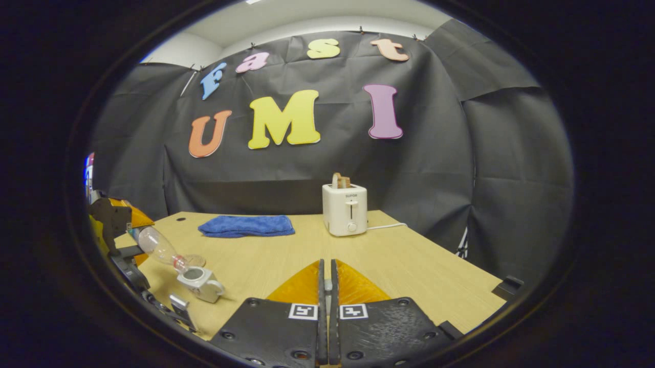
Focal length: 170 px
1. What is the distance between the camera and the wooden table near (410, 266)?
Roughly 29.4 cm.
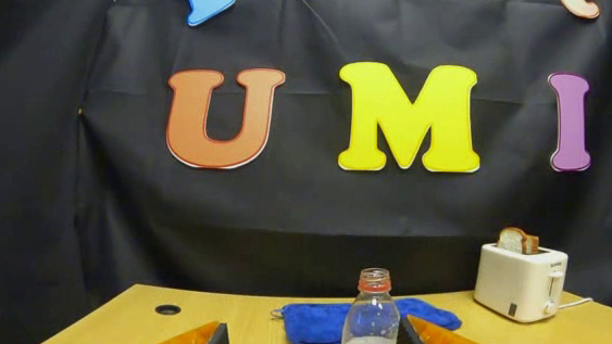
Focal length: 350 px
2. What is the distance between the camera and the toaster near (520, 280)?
Roughly 51.8 cm.
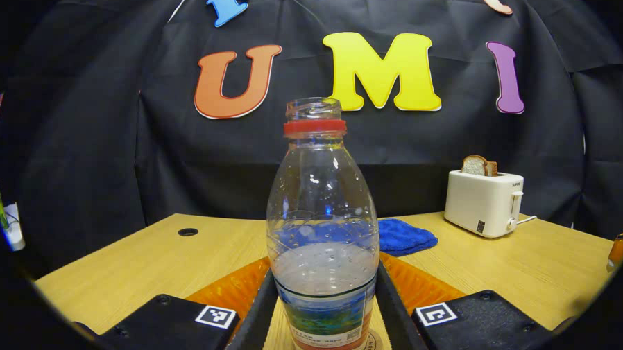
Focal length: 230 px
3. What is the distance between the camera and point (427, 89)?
Roughly 48.7 cm.
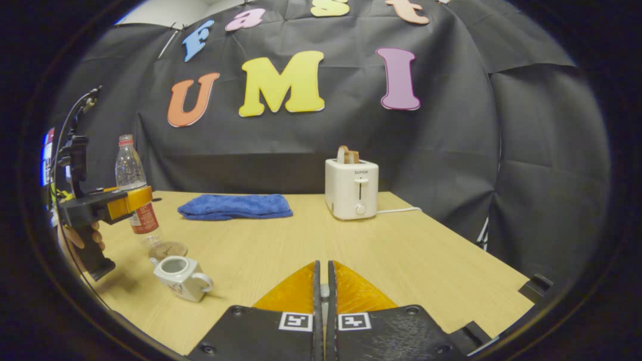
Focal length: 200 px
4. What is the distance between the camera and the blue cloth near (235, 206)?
Roughly 52.7 cm.
